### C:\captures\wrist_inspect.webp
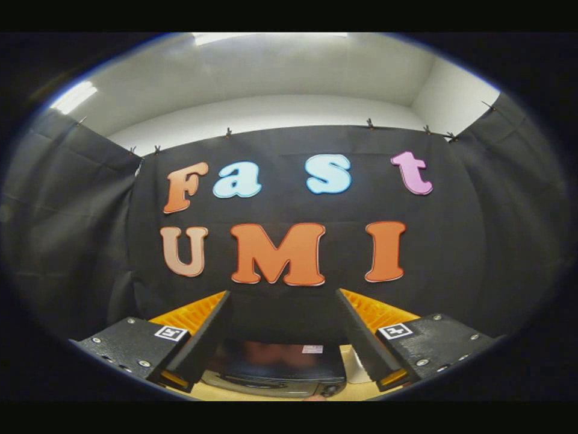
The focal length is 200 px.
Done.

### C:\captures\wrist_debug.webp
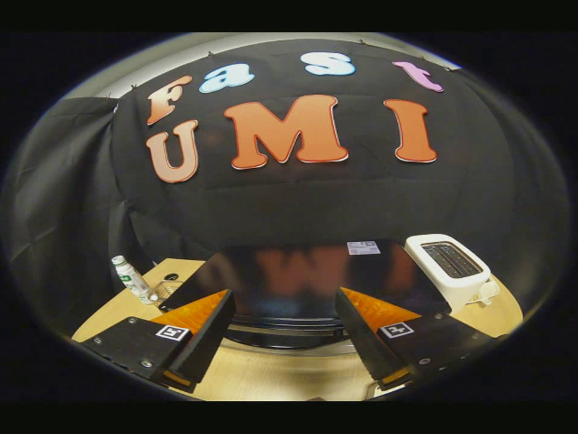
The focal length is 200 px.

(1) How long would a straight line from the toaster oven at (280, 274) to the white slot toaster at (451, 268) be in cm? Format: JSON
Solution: {"value_cm": 31.7}
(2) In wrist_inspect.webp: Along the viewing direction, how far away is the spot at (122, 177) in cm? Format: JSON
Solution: {"value_cm": 85.9}
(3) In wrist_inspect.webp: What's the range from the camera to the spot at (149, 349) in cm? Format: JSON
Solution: {"value_cm": 4.7}
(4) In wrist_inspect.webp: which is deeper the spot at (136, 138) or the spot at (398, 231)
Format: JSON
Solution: {"value": "spot at (136, 138)"}
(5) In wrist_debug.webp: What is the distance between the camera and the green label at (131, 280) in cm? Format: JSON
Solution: {"value_cm": 40.2}
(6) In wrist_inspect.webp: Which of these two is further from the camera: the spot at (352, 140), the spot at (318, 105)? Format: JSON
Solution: {"value": "spot at (318, 105)"}
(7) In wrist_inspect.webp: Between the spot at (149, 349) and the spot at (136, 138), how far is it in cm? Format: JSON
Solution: {"value_cm": 261.7}
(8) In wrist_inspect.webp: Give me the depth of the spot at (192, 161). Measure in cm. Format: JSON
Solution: {"value_cm": 89.4}
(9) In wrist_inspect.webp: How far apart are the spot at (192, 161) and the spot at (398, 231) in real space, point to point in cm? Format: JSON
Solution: {"value_cm": 101.0}
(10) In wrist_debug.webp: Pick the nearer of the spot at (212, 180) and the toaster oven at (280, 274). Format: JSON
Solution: {"value": "toaster oven at (280, 274)"}
